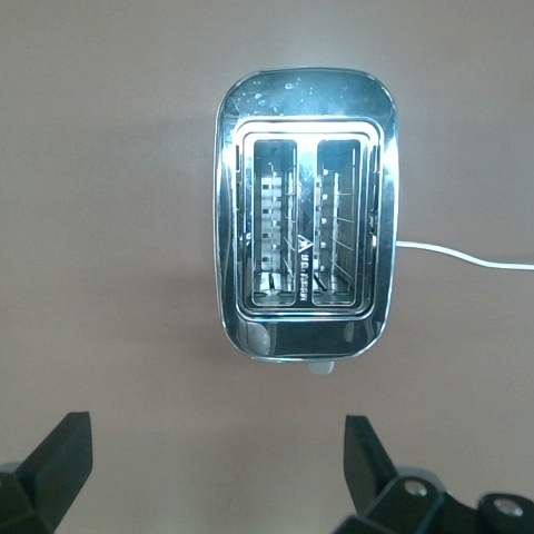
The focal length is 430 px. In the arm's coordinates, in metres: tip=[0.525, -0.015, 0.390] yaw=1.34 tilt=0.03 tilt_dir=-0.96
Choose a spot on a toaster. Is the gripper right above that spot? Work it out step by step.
Toaster: at (303, 211)
Spot straight below the gripper: (241, 302)
Offset right in the picture ≈ 0.053 m
Offset up in the picture ≈ 0.078 m
Picture right, in the arm's axes = (cos(yaw), sin(yaw)) = (cos(1.34), sin(1.34)) = (0.229, 0.973)
Picture up, in the arm's axes = (-sin(yaw), cos(yaw)) = (-0.973, 0.229)
Move = offset right * picture right + offset up * picture up = 0.053 * (0.229, 0.973) + 0.078 * (-0.973, 0.229) = (-0.064, 0.069) m
Target = tip + move = (0.525, -0.015) + (-0.064, 0.069) = (0.461, 0.054) m
Length of the move = sqrt((-0.064)^2 + 0.069^2) = 0.094 m
Lined up (within 0.02 m)? 0.094 >= 0.02, so no
